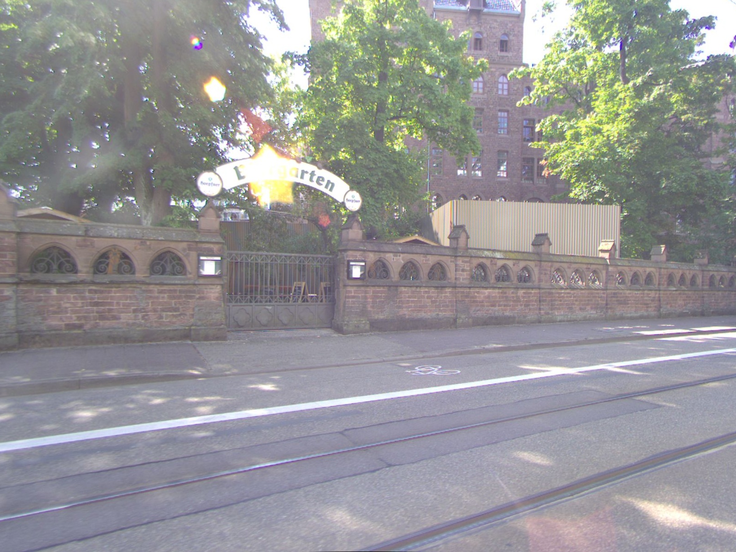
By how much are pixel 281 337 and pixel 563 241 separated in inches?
551

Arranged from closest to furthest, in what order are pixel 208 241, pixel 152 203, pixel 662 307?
pixel 208 241, pixel 152 203, pixel 662 307

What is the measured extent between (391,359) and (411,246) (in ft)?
14.6

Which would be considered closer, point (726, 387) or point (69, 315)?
point (726, 387)

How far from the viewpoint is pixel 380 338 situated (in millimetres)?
10386

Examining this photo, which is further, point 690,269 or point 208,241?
point 690,269

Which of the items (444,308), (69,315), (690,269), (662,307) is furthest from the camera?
(690,269)

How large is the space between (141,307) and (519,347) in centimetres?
817

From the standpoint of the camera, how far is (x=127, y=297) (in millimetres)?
8946

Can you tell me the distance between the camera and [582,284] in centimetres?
1598

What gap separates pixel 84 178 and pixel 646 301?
20469mm

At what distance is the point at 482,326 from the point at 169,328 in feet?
26.6

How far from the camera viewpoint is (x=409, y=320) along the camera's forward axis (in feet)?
40.2

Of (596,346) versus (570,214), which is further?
(570,214)

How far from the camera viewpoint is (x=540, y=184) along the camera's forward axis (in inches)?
1633

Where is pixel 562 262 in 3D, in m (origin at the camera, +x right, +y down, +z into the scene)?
(6.66, -0.42, 15.45)

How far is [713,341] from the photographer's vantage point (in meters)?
11.4

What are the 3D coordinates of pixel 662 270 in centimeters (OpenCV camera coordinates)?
(1216, -23, 1865)

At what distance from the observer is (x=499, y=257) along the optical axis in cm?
1400

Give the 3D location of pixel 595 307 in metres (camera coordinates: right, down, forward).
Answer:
(8.23, 1.11, 16.38)

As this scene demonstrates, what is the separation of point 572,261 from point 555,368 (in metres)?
9.19

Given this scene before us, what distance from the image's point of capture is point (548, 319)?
48.1ft

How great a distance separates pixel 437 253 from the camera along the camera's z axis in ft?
41.8
